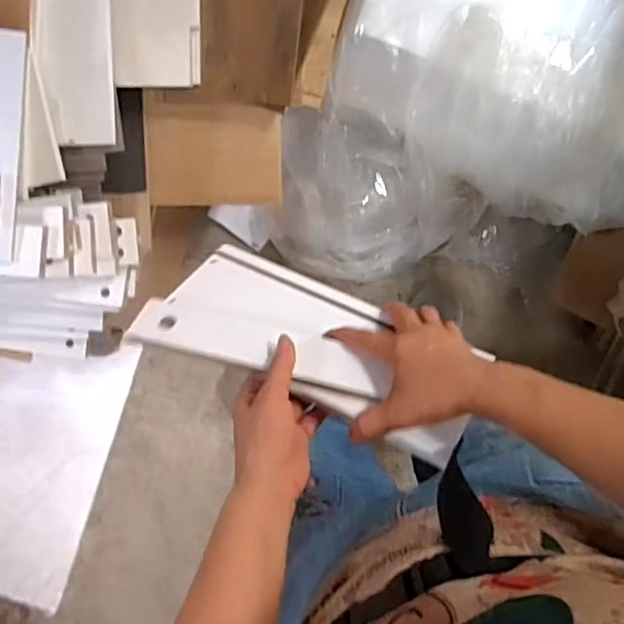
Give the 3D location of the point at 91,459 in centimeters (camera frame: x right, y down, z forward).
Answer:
(-49.2, 32.3, 142.7)

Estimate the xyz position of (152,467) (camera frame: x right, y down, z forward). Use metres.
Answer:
(-0.353, 0.338, 1.411)

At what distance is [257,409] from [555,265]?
93.1cm

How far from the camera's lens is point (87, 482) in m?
1.442

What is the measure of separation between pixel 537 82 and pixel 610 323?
1.645 ft

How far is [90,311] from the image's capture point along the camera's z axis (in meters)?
1.015

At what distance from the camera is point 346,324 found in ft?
1.845

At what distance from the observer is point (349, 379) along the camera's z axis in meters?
0.512

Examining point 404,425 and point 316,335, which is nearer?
point 404,425

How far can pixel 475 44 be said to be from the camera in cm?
83.5

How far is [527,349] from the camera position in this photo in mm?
1290

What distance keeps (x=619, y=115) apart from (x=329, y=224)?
0.533 metres

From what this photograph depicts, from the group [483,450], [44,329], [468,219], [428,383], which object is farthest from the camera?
[468,219]

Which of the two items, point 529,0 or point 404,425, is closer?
point 404,425

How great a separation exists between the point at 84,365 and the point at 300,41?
2.725ft

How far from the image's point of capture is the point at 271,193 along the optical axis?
101.7 centimetres

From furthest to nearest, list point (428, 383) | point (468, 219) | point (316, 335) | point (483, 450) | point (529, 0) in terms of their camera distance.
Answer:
point (468, 219) > point (529, 0) > point (483, 450) > point (316, 335) > point (428, 383)

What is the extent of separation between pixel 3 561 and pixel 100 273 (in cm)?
95.3

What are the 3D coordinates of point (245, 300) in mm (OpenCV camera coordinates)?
(-65, -15, 600)

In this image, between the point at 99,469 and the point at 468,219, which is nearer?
the point at 468,219

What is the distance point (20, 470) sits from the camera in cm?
144.1

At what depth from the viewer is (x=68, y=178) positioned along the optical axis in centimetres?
92.7

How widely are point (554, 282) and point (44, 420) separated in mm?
1141
